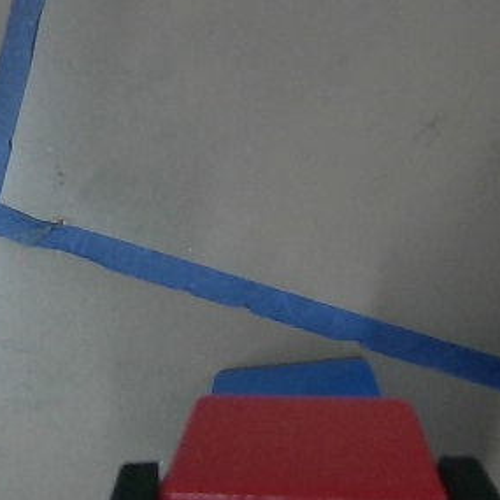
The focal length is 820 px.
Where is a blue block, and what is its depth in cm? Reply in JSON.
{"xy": [290, 378], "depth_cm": 24.3}
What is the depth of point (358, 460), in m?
0.15
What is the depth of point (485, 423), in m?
0.25
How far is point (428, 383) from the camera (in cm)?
25.1
